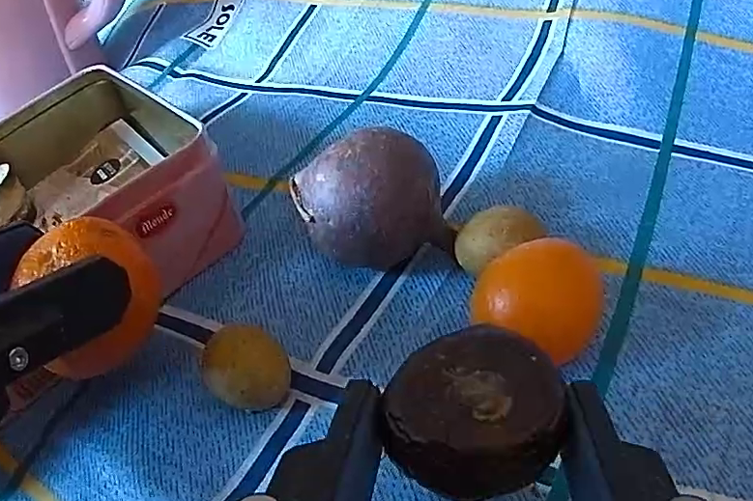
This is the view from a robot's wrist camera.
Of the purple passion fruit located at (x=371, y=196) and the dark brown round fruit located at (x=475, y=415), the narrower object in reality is the dark brown round fruit.
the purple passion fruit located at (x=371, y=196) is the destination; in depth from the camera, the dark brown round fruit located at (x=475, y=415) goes farther
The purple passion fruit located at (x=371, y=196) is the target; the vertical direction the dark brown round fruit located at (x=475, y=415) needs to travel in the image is up.
